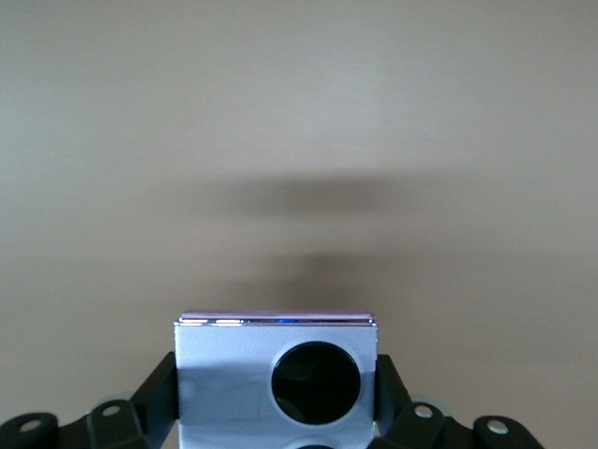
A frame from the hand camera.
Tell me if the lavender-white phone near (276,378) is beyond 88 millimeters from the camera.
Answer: yes
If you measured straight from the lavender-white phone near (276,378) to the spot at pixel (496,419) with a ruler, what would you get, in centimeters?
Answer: 7 centimeters
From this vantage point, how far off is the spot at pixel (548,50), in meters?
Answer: 0.24 meters
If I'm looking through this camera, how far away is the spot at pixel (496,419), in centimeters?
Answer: 10 centimeters
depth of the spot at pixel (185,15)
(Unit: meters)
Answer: 0.26 meters
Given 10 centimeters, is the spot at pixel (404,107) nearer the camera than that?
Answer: no
